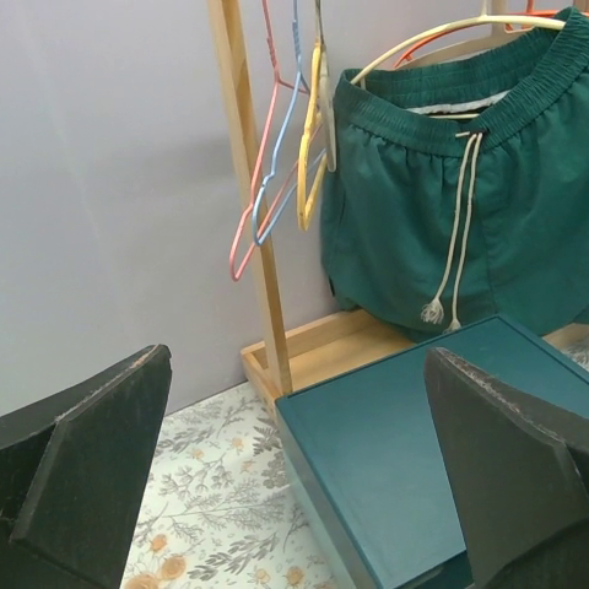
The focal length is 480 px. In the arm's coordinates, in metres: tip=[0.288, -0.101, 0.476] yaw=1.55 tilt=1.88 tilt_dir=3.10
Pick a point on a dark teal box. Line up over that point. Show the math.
Dark teal box: at (357, 435)
Spot straight below the gripper: below the image
Gap right in the image ≈ 0.035 m
Gap up in the image ≈ 0.225 m
Image right, in the arm's axes = (cos(yaw), sin(yaw)) = (cos(1.55), sin(1.55)) = (0.021, 1.000)
Image up, in the arm's axes = (-sin(yaw), cos(yaw)) = (-1.000, 0.021)
Move = gap right × image right + gap up × image up = 0.035 × (0.021, 1.000) + 0.225 × (-1.000, 0.021) = (-0.224, 0.040) m
Target = tip + move = (0.288, -0.101) + (-0.224, 0.040) = (0.064, -0.061) m
Length of the move = √((-0.224)² + 0.040²) = 0.228 m
Lined up to begin with (within 0.02 m)? 0.228 ≥ 0.02, so no
